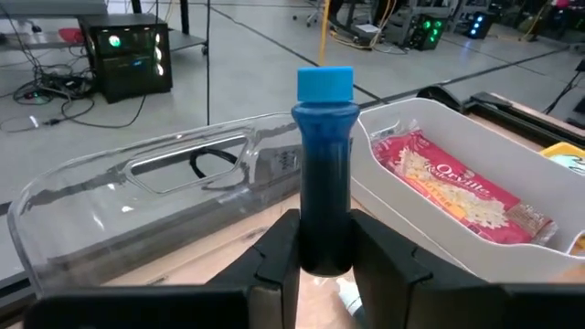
Moving a pointer leftward across the image, is the blue bottle near [322, 174] reached after the red food packet near [462, 191]?
1: yes
2: no
1
If a zoomed-in crop is centered on the blue bottle near [322, 174] and I want it on the red food packet near [462, 191] instead, which way do I slide the crop, left or right?
1: right
2: left
1
